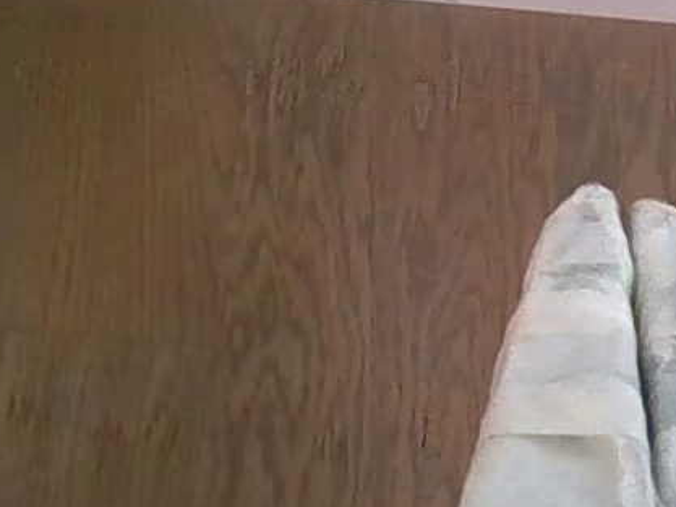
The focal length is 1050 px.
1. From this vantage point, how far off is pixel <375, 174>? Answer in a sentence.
I'd estimate 62.2 cm.
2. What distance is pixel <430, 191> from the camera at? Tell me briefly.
Estimated at 61.5 cm.
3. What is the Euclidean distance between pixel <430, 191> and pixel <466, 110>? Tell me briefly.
Approximately 5.3 cm.
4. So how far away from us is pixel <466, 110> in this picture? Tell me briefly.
Roughly 61.8 cm.
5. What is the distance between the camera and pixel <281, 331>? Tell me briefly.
Looks like 61.8 cm.
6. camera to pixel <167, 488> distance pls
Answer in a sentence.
It's roughly 61.6 cm from the lens.
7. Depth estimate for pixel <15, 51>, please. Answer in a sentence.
I'd say 66.8 cm.
